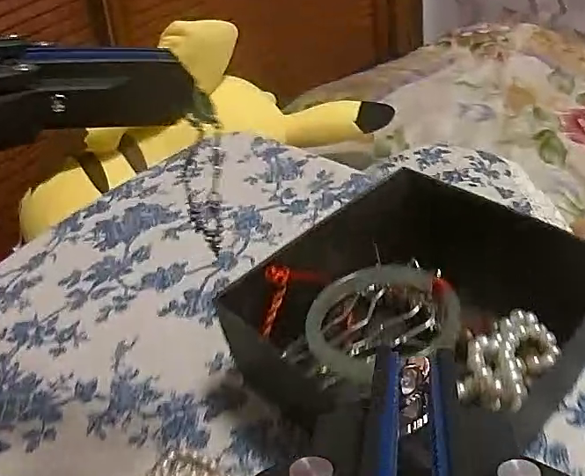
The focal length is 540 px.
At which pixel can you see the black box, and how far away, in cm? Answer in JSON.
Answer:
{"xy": [417, 273], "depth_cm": 26.1}

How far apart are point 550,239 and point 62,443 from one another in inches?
10.31

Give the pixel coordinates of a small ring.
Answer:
[413,387]

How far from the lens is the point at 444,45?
1.28 meters

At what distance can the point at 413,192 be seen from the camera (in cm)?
27.9

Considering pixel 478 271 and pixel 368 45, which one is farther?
pixel 368 45

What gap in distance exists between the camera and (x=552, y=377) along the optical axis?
0.570ft

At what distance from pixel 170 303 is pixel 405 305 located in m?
0.14

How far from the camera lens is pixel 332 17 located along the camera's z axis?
119.7 centimetres

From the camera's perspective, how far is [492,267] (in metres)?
0.26

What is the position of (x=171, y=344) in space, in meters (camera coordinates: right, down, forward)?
(-0.069, 0.058, 0.293)

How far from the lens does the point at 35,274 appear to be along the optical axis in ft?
1.22

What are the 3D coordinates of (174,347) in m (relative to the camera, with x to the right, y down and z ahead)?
(-0.066, 0.059, 0.291)

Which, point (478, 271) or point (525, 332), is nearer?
point (525, 332)

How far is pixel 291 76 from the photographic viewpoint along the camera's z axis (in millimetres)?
1180

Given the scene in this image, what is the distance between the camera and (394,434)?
0.09 meters

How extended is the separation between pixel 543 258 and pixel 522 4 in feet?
6.85

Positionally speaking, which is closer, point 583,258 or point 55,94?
point 55,94

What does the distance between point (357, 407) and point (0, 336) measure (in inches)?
12.14
